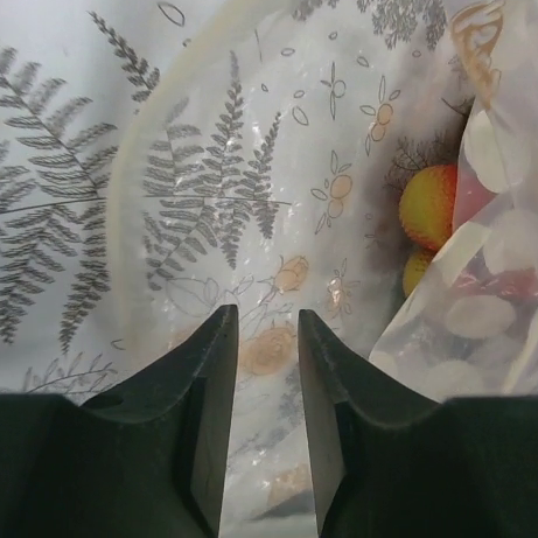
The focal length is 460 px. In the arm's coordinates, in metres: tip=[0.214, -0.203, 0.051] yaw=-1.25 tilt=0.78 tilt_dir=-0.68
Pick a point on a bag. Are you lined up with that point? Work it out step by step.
Bag: pixel (265, 163)
Spot straight below the gripper: (206, 274)
Offset right in the picture ≈ 0.027 m
Offset up in the picture ≈ 0.037 m
Picture right, in the arm's axes = (cos(yaw), sin(yaw)) = (cos(-1.25), sin(-1.25)) = (0.315, -0.949)
Picture up, in the arm's axes = (-sin(yaw), cos(yaw)) = (0.949, 0.315)
Move = offset right × picture right + offset up × picture up = 0.027 × (0.315, -0.949) + 0.037 × (0.949, 0.315) = (0.044, -0.014) m
New position = tip + move = (0.214, -0.203) + (0.044, -0.014) = (0.258, -0.217) m
Length of the move = √(0.044² + (-0.014)²) = 0.046 m
Lined up (within 0.02 m)? 0.046 ≥ 0.02, so no
